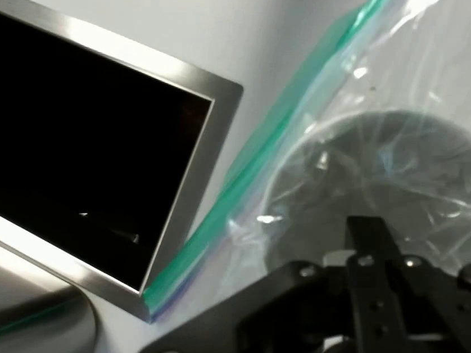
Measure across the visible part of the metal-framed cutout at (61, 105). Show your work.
Physical size ≈ 18.6 cm
Endpoints: (5, 245), (94, 26)
Size in pixels = sqrt((94 - 5)^2 + (245 - 26)^2) = 236 px
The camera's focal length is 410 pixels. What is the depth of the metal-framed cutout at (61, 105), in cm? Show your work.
Depth = focal length * physical size / size in pixels = 410 * 18.6 / 236 = 32.3 cm
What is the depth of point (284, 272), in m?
0.120
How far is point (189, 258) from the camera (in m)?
0.299
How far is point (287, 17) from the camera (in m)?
0.271
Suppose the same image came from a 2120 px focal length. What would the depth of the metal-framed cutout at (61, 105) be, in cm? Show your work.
Depth = focal length * physical size / size in pixels = 2120 * 18.6 / 236 = 167.1 cm
